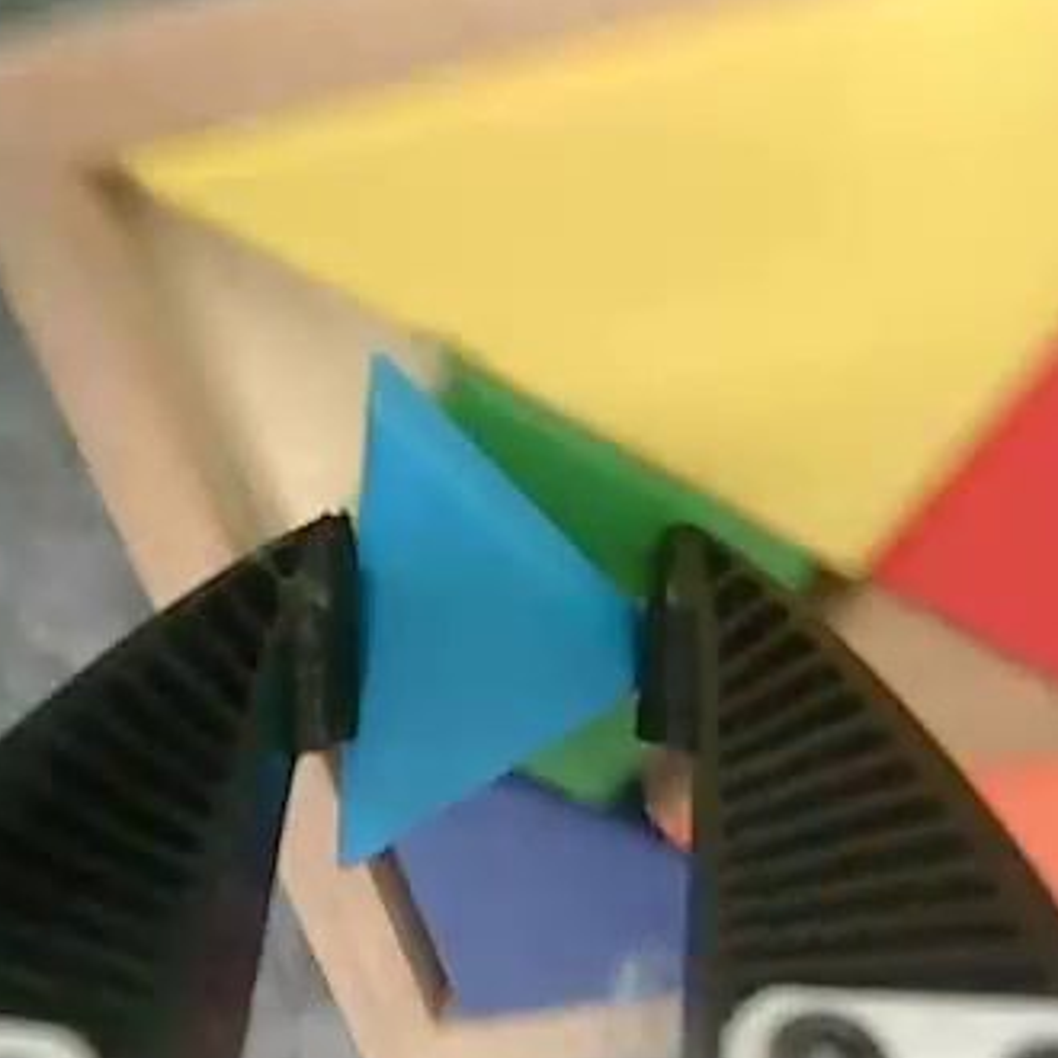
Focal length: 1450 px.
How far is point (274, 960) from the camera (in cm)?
16.6
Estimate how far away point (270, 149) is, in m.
0.11
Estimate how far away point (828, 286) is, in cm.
11.5
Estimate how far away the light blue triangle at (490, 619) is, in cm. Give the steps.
Actual size ≈ 2.1 cm
Opposite edges: (365, 612), (634, 628)
Size in pixels = √((634 − 365)² + (628 − 612)²) = 269 px
Depth = focal length × actual size / size in pixels = 1450 × 2.1 / 269 = 11.3 cm
